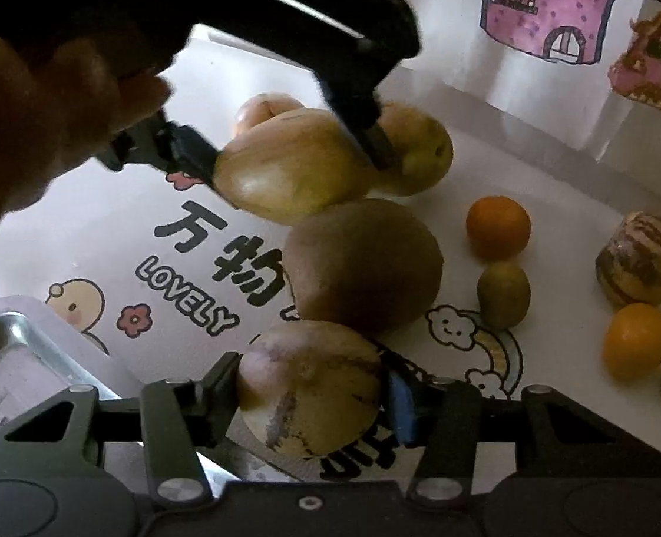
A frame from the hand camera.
How far is the spot at 247,279 from me, looking through this camera? Use a full sentence. Answer: From where the picture was taken, the spot at 247,279 is about 213 mm away.
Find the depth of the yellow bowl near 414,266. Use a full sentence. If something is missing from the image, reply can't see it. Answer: can't see it
Less than 100 mm between the lens and the metal tray near 6,340? Answer yes or no. If something is missing from the image, reply can't see it. Answer: No
Find a striped round fruit and give the pixel. If something is missing from the image, reply can't see it. Answer: 309,387
